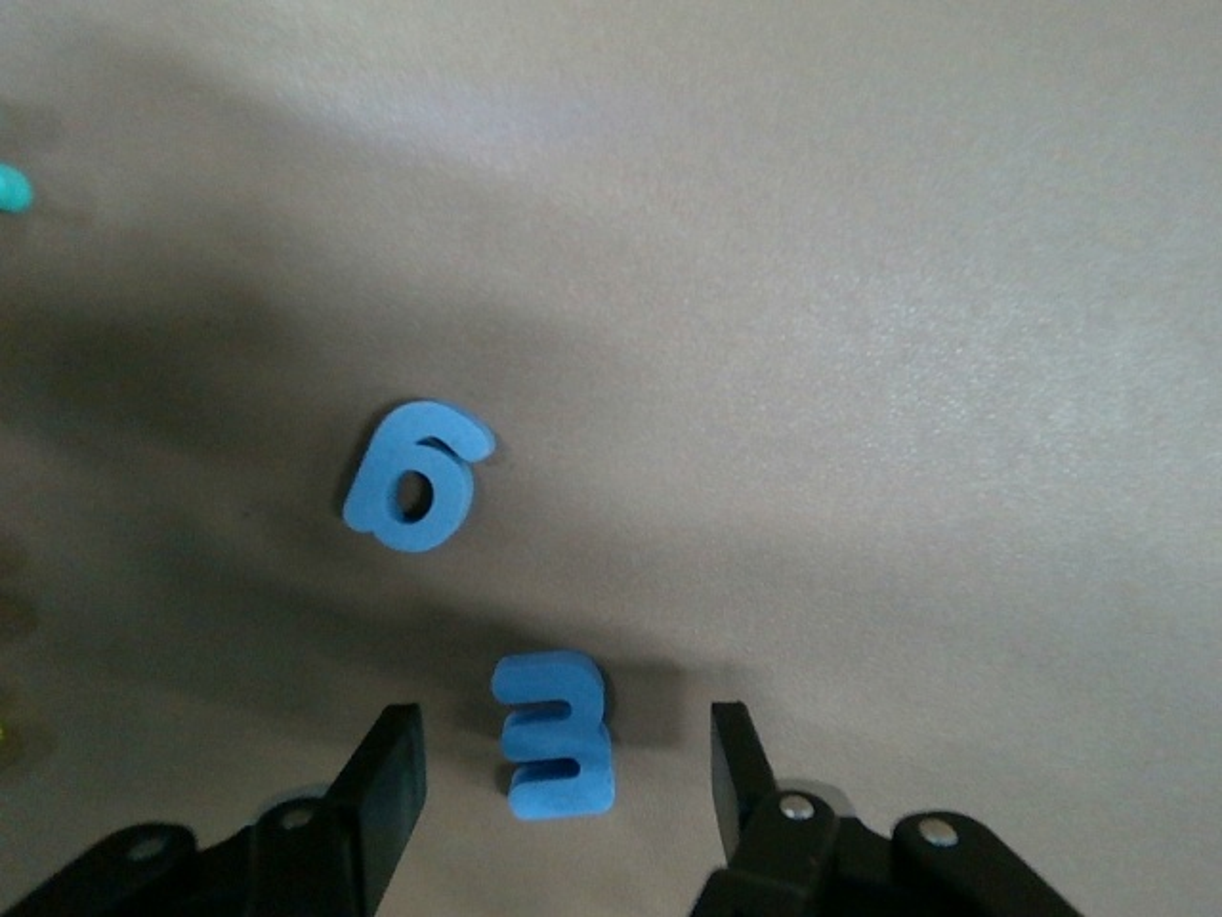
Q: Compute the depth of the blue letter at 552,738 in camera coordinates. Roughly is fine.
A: 0.16 m
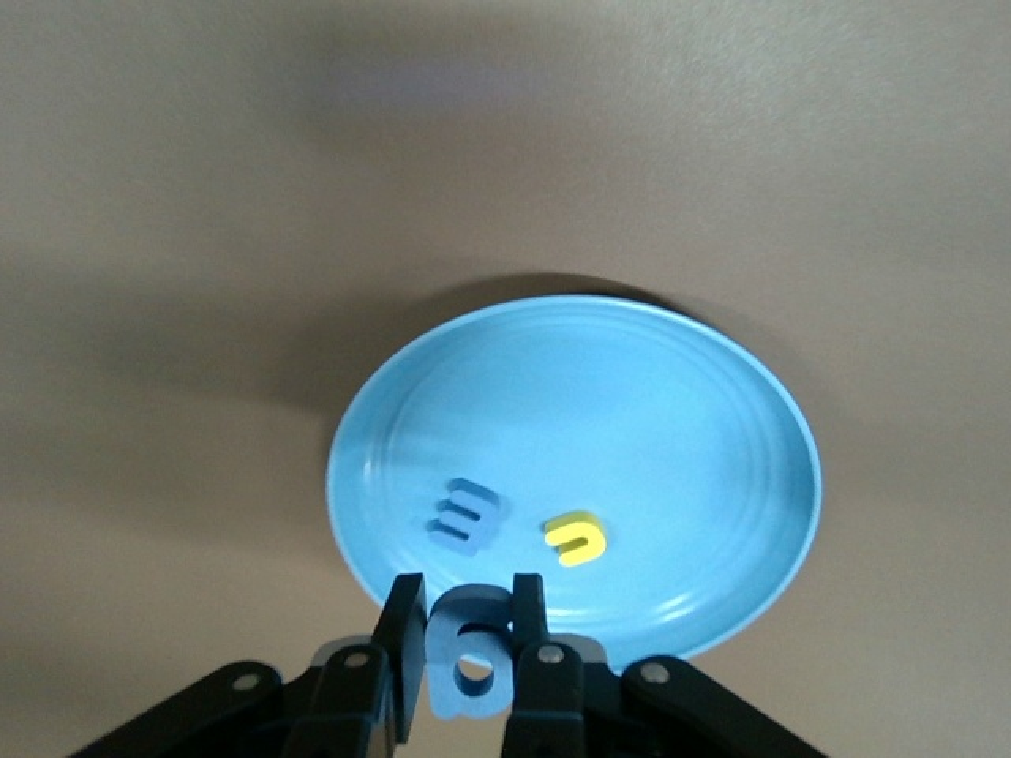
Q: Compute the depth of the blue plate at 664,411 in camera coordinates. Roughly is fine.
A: 0.24 m
